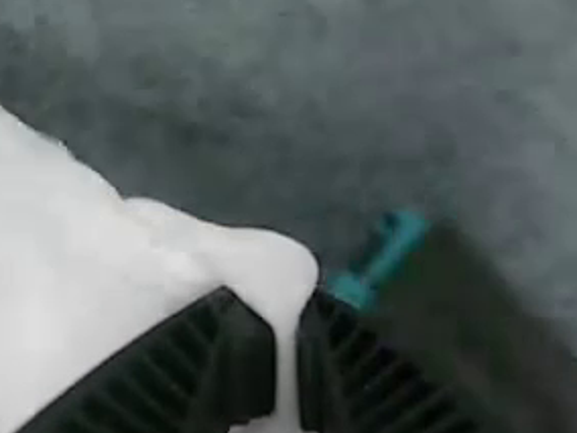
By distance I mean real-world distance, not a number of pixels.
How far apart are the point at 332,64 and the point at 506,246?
11.1cm

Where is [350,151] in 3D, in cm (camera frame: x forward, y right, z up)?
(35.3, 2.4, 2.5)

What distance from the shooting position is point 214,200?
0.329 meters

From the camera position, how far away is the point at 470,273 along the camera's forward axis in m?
0.340

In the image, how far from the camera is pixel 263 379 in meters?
0.127

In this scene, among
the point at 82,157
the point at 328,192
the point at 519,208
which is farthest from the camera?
the point at 519,208

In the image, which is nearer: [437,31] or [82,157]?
[82,157]

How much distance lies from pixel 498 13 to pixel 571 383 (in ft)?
0.519

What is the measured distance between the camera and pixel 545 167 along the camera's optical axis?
1.294 ft

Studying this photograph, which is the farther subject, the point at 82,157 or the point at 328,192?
the point at 328,192

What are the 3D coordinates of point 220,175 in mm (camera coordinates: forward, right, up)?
(330, -24, 15)

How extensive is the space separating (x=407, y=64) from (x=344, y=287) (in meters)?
0.094

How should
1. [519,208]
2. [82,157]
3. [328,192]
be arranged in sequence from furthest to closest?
[519,208], [328,192], [82,157]

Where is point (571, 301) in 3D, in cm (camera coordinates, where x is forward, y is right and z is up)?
(39.9, 12.5, -3.8)

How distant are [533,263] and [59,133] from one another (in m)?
0.205

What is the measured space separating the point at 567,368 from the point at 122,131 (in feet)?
0.665

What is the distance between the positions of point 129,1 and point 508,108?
16.8cm

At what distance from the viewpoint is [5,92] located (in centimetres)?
30.0

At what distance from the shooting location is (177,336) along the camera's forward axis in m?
0.119

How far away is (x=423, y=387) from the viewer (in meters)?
0.108

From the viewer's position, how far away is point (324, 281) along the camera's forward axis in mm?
347

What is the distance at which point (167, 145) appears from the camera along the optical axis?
0.322 meters
